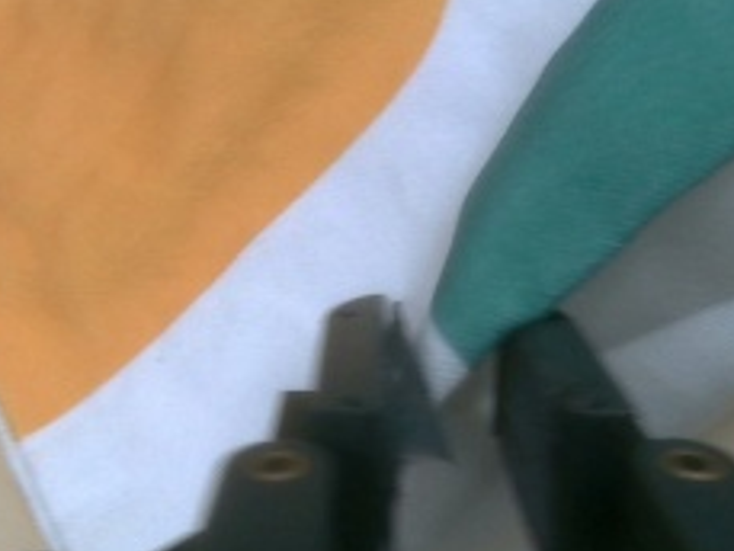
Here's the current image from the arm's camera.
**What's the z-distance of the bag seen at (181,129) from the camera?**
189 millimetres

**Measure the bag seen at (181,129) to pixel (405,193), straight line.**
65 millimetres

**Pixel (277,104) — depth?**
187 millimetres

